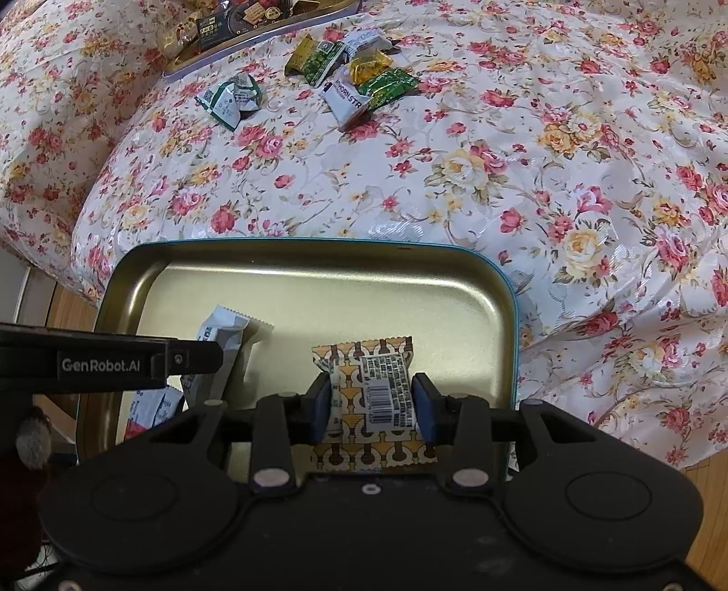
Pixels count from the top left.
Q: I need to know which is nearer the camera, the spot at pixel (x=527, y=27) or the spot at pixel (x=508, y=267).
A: The spot at pixel (x=508, y=267) is nearer.
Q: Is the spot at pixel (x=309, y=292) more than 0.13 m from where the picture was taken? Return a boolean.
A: true
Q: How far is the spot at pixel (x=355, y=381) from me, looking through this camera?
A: It's about 0.140 m away.
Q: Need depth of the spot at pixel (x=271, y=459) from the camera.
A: Close to 0.061 m.
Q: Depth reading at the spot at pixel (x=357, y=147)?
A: Estimated at 0.234 m.
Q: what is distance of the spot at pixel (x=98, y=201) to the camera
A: Approximately 0.306 m.
